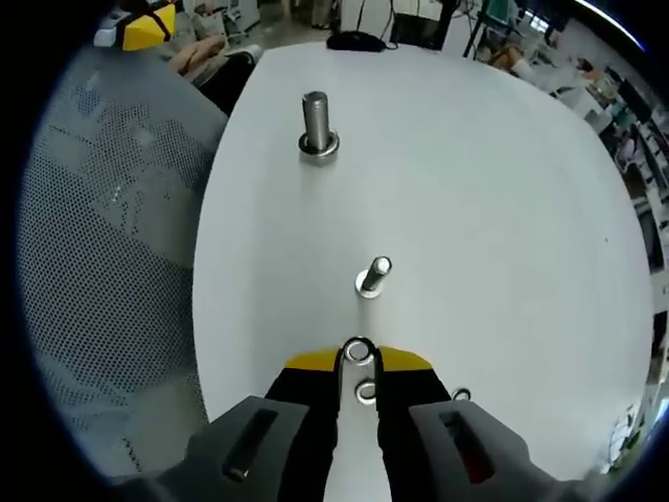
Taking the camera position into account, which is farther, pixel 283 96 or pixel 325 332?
pixel 283 96

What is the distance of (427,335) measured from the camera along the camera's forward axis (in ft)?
0.496

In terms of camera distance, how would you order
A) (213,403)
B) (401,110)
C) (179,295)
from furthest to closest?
(401,110), (179,295), (213,403)

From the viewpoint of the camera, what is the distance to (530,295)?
0.160 m

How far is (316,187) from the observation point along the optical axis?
0.188 m

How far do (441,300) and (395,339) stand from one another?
47 mm

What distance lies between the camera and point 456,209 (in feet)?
0.607

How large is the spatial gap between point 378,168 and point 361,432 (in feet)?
0.745

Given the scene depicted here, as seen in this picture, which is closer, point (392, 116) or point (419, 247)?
point (419, 247)

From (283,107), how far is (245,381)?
29.7cm

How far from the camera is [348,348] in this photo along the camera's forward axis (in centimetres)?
12.4

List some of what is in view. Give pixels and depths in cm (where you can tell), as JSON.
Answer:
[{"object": "bench", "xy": [502, 187], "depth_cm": 19.7}, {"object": "small stud", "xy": [373, 277]}, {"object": "large stud", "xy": [316, 128], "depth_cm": 15.8}]

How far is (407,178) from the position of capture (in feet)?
0.636

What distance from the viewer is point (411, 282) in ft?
0.537

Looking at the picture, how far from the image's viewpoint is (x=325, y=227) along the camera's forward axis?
6.94 inches

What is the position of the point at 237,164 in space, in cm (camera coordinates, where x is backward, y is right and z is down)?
(-19.7, -11.5, -8.9)

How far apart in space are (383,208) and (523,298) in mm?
163

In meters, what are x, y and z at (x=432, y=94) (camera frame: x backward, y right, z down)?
(-0.247, 0.123, -0.228)
